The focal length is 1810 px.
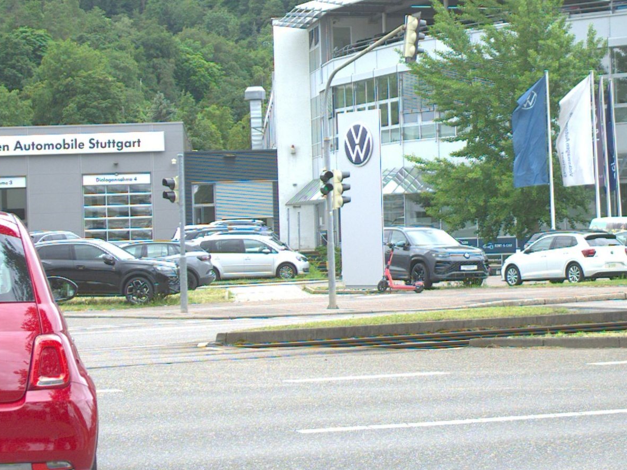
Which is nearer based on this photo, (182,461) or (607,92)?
(182,461)

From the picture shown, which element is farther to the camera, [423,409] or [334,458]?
[423,409]

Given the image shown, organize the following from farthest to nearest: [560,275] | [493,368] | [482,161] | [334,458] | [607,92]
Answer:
[482,161] → [607,92] → [560,275] → [493,368] → [334,458]

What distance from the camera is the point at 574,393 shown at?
1447 centimetres

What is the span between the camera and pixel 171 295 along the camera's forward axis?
139 feet

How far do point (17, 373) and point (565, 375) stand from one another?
938 cm

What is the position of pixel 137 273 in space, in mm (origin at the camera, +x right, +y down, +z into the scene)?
(-4138, 908, 42436)

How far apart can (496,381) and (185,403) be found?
308 cm

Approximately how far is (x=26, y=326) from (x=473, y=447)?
4.55 meters

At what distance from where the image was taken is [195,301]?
42518mm

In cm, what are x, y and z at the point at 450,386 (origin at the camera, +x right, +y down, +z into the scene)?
(115, 127, 1529)

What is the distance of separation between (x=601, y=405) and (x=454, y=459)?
3.18 metres

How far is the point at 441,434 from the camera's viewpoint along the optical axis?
1211cm

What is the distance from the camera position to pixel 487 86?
6785 centimetres

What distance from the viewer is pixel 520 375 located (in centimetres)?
1623

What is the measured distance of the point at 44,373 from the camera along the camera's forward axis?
24.4ft

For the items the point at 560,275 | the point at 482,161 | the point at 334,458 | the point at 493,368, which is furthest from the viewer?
the point at 482,161

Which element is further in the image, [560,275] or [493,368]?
[560,275]

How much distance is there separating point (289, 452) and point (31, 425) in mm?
4195

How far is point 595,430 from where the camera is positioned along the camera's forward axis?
12.4m

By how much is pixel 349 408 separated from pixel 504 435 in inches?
72.5

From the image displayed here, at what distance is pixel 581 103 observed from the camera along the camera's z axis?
66.0m

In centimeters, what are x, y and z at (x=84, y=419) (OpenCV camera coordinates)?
(-94, 75, 745)
